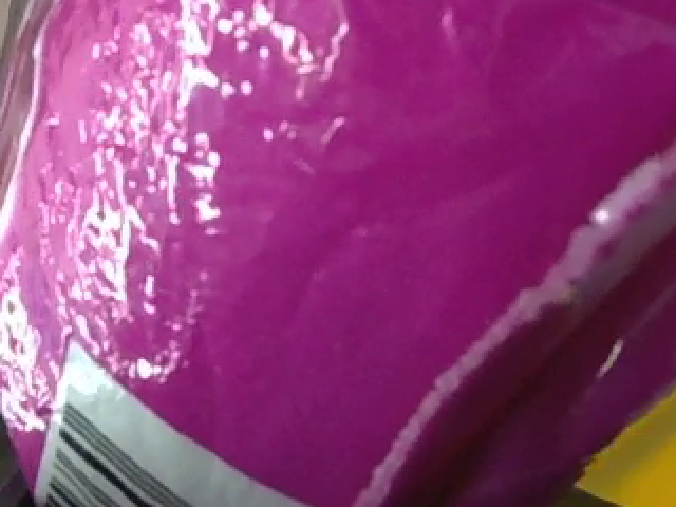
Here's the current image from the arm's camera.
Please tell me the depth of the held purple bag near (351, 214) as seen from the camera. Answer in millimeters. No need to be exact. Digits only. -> 64
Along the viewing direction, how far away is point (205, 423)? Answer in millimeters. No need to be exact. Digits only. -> 70
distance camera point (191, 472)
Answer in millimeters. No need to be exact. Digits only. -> 72
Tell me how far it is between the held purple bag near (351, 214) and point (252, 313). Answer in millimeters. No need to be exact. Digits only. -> 11
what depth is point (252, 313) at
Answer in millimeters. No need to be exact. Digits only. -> 67
